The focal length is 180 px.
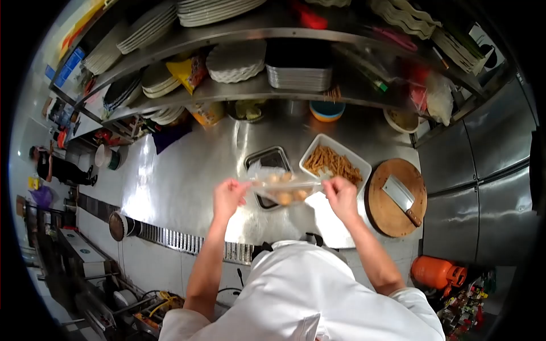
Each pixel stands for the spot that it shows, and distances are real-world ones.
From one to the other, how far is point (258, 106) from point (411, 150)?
0.865 m

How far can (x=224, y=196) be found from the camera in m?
0.433

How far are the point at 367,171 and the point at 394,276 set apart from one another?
1.511 feet

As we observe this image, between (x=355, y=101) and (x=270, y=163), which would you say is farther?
(x=270, y=163)

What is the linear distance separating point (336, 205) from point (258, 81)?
0.444m

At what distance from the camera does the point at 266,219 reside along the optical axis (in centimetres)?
72.0

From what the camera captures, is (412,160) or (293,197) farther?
(412,160)

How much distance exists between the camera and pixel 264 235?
708mm

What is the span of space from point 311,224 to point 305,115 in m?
0.519

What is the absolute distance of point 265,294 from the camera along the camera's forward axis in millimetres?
259

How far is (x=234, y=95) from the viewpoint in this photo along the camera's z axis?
53.8 cm

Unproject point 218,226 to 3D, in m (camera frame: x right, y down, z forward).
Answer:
(-0.144, 0.137, 0.405)

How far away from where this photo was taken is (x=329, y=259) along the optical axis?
40.9cm

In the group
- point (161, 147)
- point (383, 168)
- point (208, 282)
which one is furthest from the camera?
point (161, 147)

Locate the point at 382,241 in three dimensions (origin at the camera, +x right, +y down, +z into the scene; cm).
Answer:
(48.6, 32.2, 65.7)

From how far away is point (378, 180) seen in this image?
68.7 cm

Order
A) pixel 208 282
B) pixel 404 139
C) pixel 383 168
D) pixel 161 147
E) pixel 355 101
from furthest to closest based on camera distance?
1. pixel 161 147
2. pixel 404 139
3. pixel 383 168
4. pixel 355 101
5. pixel 208 282

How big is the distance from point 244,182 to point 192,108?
50.1cm

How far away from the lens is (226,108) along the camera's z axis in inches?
32.39

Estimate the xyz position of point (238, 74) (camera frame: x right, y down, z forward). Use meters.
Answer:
(-0.119, -0.301, 0.473)

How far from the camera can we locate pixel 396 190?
2.170ft

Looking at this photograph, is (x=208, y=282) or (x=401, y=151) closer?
(x=208, y=282)

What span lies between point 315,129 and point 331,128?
8.2cm
